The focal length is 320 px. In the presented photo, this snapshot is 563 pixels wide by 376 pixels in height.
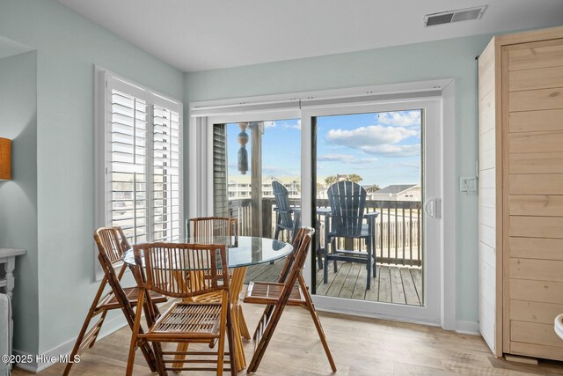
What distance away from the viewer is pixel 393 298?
296cm

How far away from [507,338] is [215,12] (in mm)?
3081

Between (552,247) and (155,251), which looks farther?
(552,247)

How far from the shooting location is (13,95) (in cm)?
214

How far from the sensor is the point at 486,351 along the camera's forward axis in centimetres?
234

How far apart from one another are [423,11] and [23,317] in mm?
3475

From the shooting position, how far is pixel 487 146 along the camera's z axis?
2389 mm

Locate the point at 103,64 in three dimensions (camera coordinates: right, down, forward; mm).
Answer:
(-1423, -984, 2553)

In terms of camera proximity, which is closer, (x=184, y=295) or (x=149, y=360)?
(x=184, y=295)

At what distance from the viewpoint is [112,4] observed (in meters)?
2.23

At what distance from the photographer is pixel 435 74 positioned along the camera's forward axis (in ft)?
9.03

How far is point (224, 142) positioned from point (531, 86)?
2751 mm

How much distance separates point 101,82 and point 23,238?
4.14ft

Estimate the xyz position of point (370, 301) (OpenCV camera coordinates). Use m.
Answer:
(0.83, 1.06, 2.99)

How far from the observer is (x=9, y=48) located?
2049 mm

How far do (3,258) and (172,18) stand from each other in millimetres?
2010

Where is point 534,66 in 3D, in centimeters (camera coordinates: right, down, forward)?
(169, -81, 214)

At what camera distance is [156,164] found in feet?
10.0

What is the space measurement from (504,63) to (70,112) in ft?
10.1

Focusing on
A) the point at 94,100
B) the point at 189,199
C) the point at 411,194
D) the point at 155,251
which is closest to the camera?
the point at 155,251

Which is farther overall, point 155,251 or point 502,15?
point 502,15

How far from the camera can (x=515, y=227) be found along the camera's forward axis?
2.18 m

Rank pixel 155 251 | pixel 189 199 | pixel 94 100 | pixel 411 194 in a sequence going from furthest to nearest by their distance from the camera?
pixel 189 199, pixel 411 194, pixel 94 100, pixel 155 251
